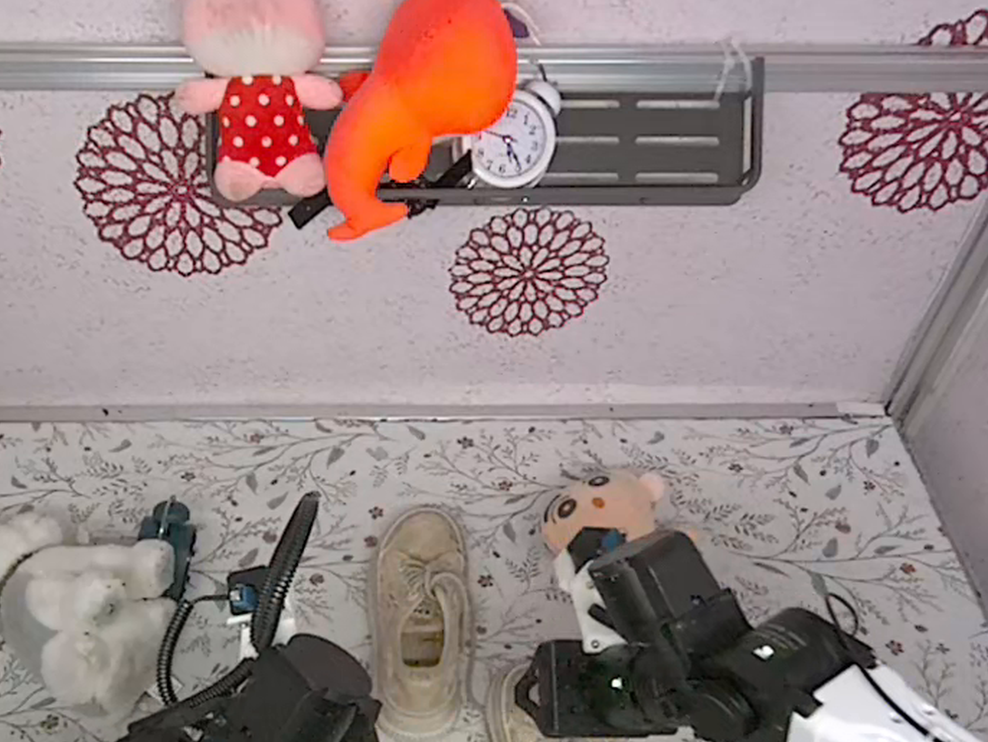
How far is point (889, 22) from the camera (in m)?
0.937
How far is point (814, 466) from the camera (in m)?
1.193
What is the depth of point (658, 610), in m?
0.640
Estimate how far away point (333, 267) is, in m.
1.136
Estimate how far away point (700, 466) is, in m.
1.197
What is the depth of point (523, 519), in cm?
114.8
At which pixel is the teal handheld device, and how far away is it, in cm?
(169, 522), 102.3 cm
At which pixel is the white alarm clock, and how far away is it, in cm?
(519, 152), 91.9 cm
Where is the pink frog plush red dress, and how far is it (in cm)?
(257, 18), 83.5 cm
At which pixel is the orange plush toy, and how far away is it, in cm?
(442, 68), 84.3 cm
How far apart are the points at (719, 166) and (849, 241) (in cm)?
25.2
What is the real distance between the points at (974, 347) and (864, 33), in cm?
39.0
